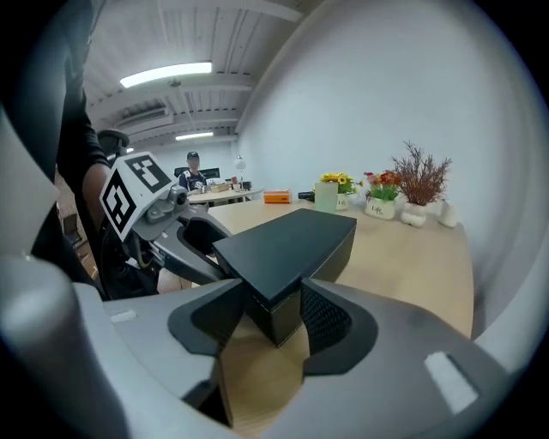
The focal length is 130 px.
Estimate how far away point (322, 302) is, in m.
0.07
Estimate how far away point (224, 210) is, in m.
0.72
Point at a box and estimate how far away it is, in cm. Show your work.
Location: (269, 195)
Endpoints: (263, 196), (291, 196)
Size in the image = 291 - 263 = 28 px
True size ≈ 15.9 cm
Distance from the camera = focal length * true size / size in the image = 130 * 15.9 / 28 = 73.8 cm
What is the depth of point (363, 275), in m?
0.20
